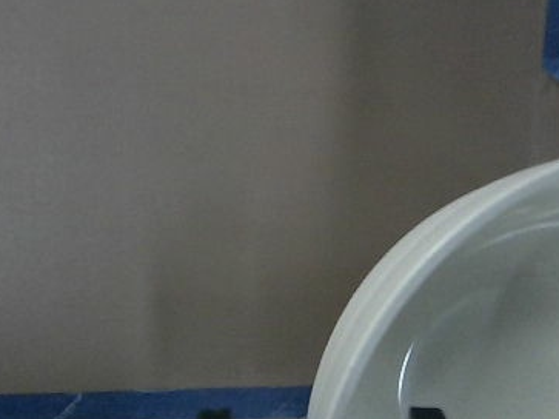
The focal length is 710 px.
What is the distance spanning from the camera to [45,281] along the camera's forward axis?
0.193 meters

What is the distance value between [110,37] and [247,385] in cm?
10.5

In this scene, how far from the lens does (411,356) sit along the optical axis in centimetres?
21.5

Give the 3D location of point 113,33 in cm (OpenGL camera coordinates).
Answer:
(-4.4, 4.7, -18.7)

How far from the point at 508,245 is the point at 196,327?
9.7cm

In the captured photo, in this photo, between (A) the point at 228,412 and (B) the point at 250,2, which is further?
(B) the point at 250,2

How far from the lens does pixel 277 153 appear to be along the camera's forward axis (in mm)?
200

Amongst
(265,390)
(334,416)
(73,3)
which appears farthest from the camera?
(265,390)

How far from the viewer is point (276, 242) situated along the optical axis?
0.204 metres

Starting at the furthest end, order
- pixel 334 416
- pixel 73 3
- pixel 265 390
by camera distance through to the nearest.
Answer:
pixel 265 390
pixel 73 3
pixel 334 416

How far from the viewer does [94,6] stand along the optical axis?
18.5 cm

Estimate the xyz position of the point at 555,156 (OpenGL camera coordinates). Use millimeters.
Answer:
(83, 16, -217)

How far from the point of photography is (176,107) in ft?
0.634

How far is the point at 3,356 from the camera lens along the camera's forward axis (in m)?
0.194

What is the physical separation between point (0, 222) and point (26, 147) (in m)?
0.021

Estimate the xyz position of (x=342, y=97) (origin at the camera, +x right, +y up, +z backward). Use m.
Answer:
(0.018, 0.032, -0.202)

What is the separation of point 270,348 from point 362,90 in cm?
7.9

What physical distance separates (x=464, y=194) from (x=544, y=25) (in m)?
0.055

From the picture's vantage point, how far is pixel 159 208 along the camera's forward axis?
0.196 meters

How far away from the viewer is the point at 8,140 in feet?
0.610

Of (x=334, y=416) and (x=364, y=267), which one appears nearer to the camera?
(x=334, y=416)

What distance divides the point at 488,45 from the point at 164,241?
0.109 m

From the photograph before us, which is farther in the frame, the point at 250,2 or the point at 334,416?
the point at 250,2
